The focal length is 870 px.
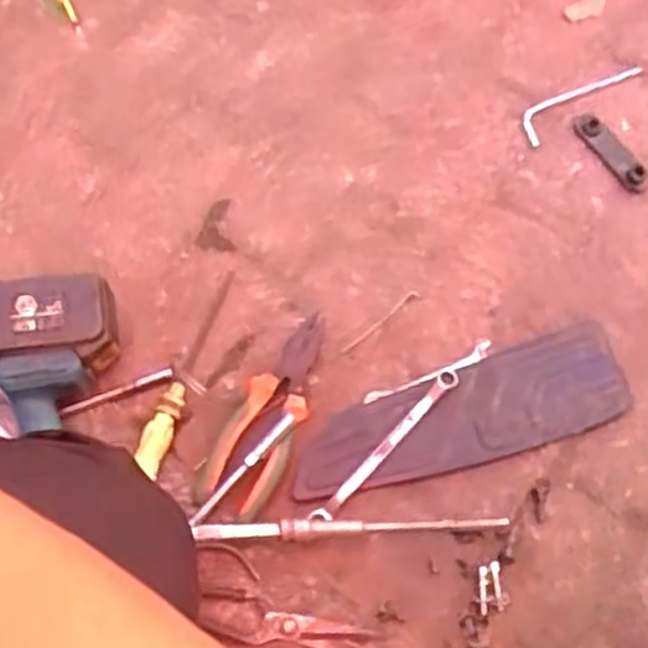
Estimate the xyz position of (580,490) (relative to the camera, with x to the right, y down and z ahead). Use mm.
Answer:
(239, 157, 818)

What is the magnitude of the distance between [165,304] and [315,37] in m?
0.328

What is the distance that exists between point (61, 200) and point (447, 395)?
0.436 meters

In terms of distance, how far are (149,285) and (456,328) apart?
0.303 m

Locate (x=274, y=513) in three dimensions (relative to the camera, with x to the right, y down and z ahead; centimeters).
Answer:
(-4.5, 17.1, 76.5)

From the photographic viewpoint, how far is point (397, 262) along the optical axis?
881 mm

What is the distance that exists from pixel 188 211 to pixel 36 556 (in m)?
0.615

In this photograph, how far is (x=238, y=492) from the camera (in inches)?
29.80

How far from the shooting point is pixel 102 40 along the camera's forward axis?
37.48 inches

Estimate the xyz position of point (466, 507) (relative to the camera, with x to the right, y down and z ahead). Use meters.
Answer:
(0.131, 0.171, 0.798)

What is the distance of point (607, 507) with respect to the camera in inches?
32.04

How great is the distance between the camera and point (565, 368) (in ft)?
2.745

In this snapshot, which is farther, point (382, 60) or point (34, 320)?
point (382, 60)

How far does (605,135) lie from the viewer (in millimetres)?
923

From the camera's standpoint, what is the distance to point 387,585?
76.5 centimetres

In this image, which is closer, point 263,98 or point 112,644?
point 112,644

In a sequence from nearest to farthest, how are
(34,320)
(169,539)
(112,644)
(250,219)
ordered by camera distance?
1. (112,644)
2. (169,539)
3. (34,320)
4. (250,219)

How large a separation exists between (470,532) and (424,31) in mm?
523

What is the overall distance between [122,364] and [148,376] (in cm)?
2.8

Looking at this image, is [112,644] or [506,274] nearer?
[112,644]

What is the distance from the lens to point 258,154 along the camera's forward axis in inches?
35.81

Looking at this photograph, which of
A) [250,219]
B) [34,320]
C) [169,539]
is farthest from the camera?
[250,219]

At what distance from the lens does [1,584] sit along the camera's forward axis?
0.297m
